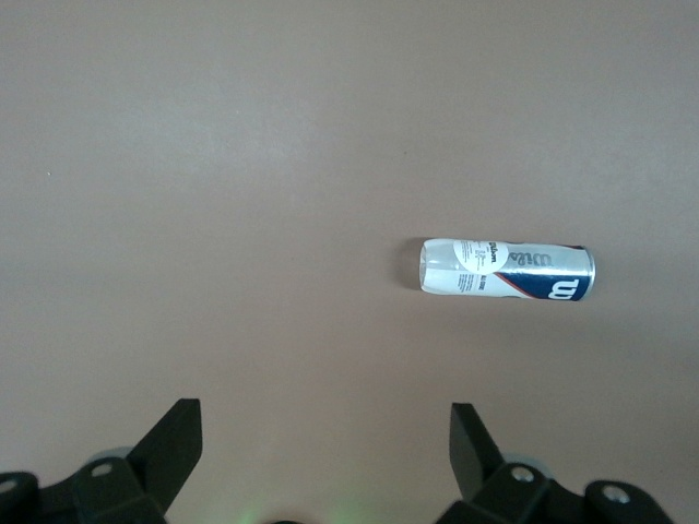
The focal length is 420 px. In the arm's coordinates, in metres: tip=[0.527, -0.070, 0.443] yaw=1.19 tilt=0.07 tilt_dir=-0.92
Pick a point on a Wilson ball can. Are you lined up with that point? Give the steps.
Wilson ball can: pixel (508, 270)
Where the gripper would land: (356, 264)
Error right in the image ~ 0.193 m
Error up in the image ~ 0.001 m
Image right, in the arm's axes = (cos(yaw), sin(yaw)) = (cos(1.19), sin(1.19)) = (0.372, 0.928)
Image up, in the arm's axes = (-sin(yaw), cos(yaw)) = (-0.928, 0.372)
Move = error right * image right + error up * image up = 0.193 * (0.372, 0.928) + 0.001 * (-0.928, 0.372) = (0.071, 0.179) m
Goal = tip + move = (0.527, -0.070) + (0.071, 0.179) = (0.598, 0.109) m
Length of the move = sqrt(0.071**2 + 0.179**2) = 0.193 m
Lined up (within 0.02 m)? 0.193 >= 0.02, so no
